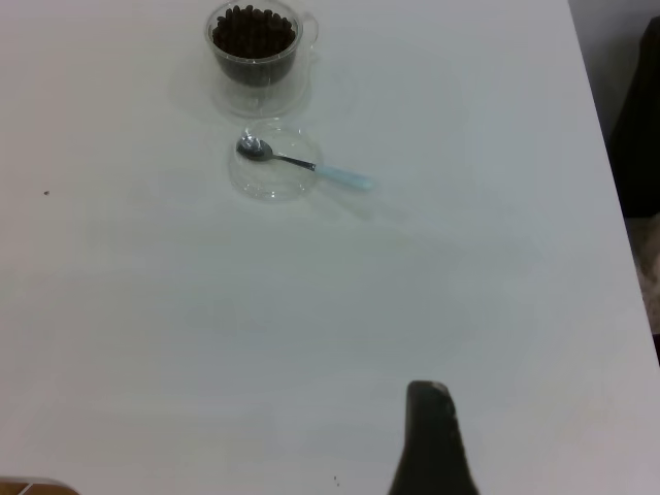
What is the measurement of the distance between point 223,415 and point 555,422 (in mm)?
243

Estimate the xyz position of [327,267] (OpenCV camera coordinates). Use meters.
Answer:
(0.003, 0.012, 0.524)

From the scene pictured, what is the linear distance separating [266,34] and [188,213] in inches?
7.08

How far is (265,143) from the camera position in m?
0.59

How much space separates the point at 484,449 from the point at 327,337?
140 millimetres

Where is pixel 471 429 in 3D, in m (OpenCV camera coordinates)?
(0.108, 0.128, 0.460)

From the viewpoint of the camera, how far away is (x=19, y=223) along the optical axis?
0.54m

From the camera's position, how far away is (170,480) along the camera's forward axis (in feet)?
1.43

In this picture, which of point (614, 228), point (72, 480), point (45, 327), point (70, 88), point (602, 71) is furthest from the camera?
point (602, 71)

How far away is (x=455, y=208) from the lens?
55.8cm

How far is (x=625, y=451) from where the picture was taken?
1.494 ft

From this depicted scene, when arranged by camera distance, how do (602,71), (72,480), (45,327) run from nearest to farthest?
(72,480), (45,327), (602,71)

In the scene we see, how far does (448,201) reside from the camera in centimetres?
56.1

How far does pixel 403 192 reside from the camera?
56.5 cm

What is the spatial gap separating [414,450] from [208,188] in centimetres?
48.5

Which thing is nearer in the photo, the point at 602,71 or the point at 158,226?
the point at 158,226

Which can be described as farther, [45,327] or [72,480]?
[45,327]

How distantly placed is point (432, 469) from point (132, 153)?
0.54m

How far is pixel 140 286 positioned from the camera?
0.51 meters

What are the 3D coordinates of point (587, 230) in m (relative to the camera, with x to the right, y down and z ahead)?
(0.229, -0.020, 0.551)

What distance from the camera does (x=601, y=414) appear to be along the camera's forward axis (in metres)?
0.47

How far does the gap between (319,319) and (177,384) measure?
11.8 cm
